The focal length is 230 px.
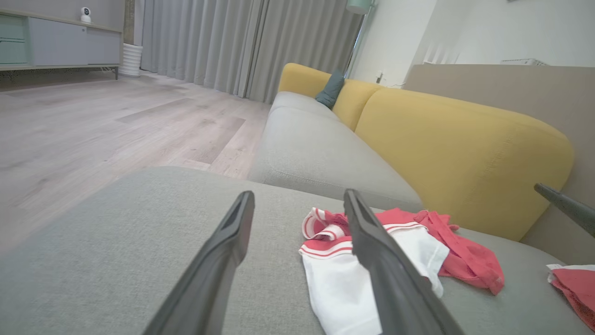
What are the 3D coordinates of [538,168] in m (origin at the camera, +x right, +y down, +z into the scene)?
(0.673, -0.028, 0.605)

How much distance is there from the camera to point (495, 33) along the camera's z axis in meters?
1.306

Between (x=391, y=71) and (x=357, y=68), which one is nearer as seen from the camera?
(x=391, y=71)

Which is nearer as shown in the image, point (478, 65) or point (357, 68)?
point (478, 65)

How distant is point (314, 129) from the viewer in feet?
3.616

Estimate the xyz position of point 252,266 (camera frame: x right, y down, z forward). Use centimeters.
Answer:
(-5.3, 10.5, 26.6)

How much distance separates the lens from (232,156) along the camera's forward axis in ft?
4.753

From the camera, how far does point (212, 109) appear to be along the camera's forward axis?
2.380m

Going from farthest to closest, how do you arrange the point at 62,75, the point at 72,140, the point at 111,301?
the point at 62,75
the point at 72,140
the point at 111,301

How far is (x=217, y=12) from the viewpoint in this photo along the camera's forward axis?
3.100 metres

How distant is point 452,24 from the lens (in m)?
1.581

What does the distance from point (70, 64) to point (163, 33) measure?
69.41 inches

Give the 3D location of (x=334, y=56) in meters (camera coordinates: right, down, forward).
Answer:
(0.561, -1.869, 3.451)

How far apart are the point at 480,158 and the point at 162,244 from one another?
0.793 metres

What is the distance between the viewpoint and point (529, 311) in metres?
0.314

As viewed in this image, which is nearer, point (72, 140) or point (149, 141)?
point (72, 140)

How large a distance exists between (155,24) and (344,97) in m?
2.984

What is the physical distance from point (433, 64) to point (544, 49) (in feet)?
1.867

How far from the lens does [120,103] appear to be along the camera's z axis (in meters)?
1.741

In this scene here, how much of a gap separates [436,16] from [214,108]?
2.117 m

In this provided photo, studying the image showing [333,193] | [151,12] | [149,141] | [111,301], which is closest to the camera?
[111,301]

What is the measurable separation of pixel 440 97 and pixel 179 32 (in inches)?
142.54

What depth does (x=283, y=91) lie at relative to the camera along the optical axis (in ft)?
8.765
